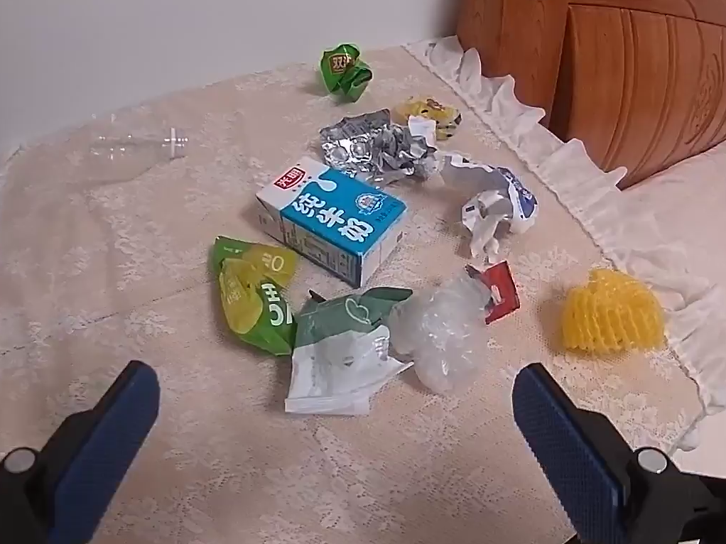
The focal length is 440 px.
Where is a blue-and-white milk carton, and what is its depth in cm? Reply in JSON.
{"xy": [337, 223], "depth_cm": 32.1}
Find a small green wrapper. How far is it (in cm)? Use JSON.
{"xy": [344, 72], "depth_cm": 45.6}
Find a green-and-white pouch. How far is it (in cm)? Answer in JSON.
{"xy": [344, 351], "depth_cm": 25.6}
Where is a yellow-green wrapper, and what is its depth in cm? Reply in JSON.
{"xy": [251, 301], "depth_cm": 29.6}
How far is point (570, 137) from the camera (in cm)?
60.9
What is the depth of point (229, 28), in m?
0.476
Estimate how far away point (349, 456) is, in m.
0.257
